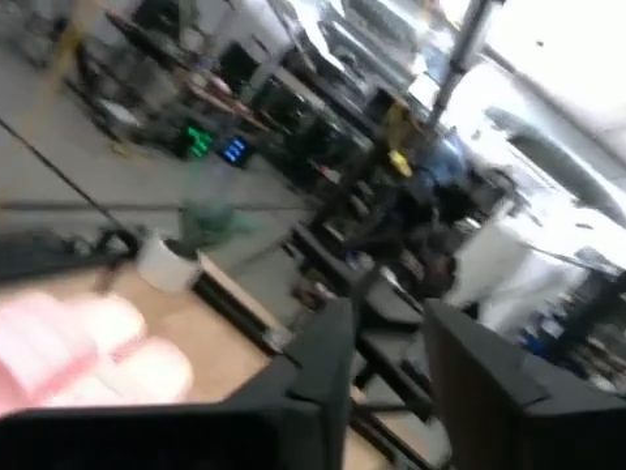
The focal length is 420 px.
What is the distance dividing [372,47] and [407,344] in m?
4.079

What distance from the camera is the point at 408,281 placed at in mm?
576

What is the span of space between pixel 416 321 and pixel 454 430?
135.2 cm

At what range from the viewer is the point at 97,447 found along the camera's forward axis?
0.037m

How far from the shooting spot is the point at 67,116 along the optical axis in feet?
12.265

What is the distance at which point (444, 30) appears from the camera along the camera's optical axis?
3.934 metres

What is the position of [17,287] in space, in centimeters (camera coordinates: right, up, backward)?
(-37.2, -6.7, -56.3)

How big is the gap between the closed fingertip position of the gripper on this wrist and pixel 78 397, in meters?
0.356

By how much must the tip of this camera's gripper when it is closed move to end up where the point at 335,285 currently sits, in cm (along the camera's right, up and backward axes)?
(5.1, -12.9, -115.0)

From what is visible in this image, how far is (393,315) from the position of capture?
1.277 meters

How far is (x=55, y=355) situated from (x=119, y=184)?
10.608ft

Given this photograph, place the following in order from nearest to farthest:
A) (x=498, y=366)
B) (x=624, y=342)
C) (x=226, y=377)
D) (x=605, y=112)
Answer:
(x=498, y=366), (x=226, y=377), (x=605, y=112), (x=624, y=342)

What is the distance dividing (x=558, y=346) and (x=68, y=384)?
764 mm

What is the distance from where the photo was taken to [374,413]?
32.62 inches

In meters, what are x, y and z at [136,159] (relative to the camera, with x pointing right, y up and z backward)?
(-1.602, 0.683, -4.004)

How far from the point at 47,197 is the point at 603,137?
14.404 ft

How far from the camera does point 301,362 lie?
71 millimetres

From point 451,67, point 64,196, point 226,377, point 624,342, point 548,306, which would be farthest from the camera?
point 548,306

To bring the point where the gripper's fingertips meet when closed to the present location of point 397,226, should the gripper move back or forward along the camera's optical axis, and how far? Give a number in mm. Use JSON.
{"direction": "forward", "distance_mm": 476}

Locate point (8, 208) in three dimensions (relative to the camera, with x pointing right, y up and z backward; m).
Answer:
(-1.533, 0.134, -2.260)

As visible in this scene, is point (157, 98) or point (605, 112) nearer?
point (605, 112)

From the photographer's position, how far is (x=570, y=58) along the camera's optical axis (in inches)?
123.41

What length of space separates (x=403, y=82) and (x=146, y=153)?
2.803 m

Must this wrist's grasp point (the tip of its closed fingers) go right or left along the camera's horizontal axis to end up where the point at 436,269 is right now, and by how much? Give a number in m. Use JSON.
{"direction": "right", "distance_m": 0.144}

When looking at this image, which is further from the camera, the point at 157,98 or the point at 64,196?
the point at 157,98

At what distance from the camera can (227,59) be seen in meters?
4.689

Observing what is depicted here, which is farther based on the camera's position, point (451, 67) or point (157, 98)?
point (157, 98)
